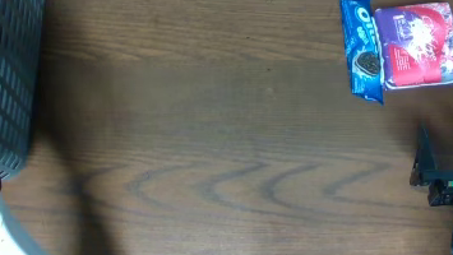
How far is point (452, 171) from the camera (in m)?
0.70
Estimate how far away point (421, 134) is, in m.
0.75
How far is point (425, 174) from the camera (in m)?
0.70
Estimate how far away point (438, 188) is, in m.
0.70
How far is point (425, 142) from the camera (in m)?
0.73
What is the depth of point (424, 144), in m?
0.73
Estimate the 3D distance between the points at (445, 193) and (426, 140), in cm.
7.2
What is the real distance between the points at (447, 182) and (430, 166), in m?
0.03
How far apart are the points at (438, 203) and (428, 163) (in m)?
0.07
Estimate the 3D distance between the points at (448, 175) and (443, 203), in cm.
6.0
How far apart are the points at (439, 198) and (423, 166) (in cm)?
4.8
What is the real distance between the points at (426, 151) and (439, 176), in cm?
3.8
